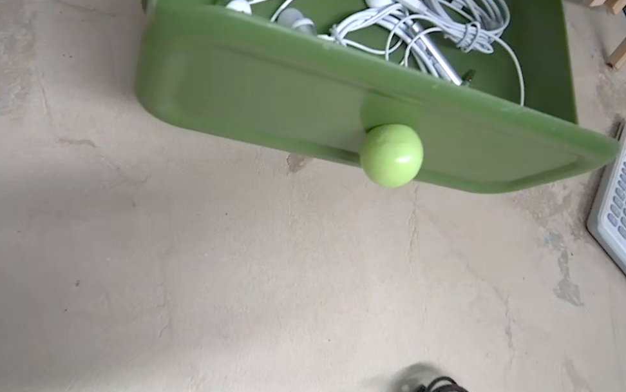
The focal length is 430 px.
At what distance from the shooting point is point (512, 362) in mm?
304

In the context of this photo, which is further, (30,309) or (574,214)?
(574,214)

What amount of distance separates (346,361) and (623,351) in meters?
0.259

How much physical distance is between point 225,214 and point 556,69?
181mm

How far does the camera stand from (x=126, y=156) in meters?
0.222

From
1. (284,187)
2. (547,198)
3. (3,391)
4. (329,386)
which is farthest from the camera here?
(547,198)

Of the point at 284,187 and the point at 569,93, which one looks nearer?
the point at 569,93

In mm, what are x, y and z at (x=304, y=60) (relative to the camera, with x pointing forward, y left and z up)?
(126, 3, 37)

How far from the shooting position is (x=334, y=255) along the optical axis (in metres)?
0.263

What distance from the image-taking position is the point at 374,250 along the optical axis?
278 mm

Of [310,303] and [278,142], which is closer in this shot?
[278,142]

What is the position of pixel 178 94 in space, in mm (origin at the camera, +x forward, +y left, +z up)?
(144, 46, 32)

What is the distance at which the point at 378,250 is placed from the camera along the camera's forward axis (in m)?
0.280

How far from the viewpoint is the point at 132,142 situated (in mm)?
226

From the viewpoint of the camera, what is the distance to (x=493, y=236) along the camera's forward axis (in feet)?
1.102

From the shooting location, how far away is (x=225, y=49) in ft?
0.402

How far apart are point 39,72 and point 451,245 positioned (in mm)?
273

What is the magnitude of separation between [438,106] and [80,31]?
199 mm

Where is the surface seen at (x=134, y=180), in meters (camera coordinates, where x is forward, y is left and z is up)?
(0.220, 0.094, 0.007)

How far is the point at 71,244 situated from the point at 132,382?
67mm

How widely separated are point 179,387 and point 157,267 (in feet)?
0.180

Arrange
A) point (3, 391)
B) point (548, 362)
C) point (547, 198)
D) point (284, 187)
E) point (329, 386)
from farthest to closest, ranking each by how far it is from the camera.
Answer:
point (547, 198) > point (548, 362) > point (284, 187) > point (329, 386) > point (3, 391)

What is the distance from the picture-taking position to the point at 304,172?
27.2 centimetres
